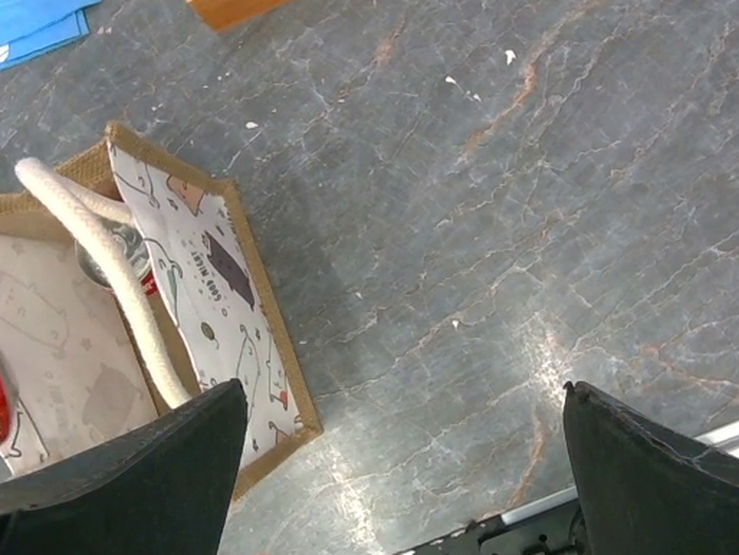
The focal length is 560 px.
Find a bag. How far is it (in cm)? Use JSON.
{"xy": [56, 327], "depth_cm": 39.2}
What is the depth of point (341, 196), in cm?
44.2
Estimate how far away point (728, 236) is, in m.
0.409
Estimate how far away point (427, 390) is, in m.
0.443
